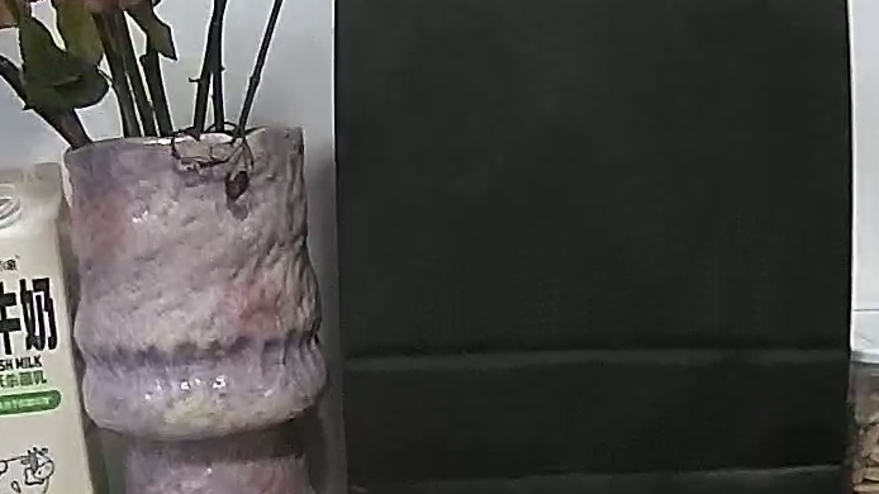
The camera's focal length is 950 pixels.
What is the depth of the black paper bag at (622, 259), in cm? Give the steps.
Physical span ≈ 24.9 cm
Edges: (340, 265), (850, 255)
Span in the image = √((850 − 340)² + (265 − 255)²) = 510 px
Distance = focal length × physical span / span in the image = 950 × 24.9 / 510 = 46.4 cm
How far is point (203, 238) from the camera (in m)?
0.43
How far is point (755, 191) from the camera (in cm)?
43.6
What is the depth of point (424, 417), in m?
0.46
